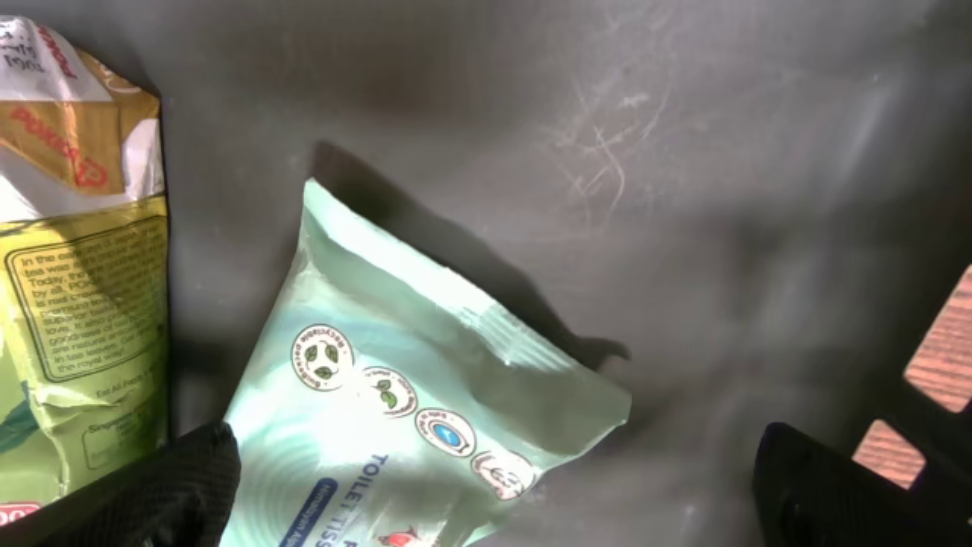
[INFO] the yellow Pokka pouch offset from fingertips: left by 81 millimetres, up by 45 millimetres, forward by 26 millimetres
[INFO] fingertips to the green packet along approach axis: 14 millimetres
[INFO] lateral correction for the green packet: left by 15 millimetres
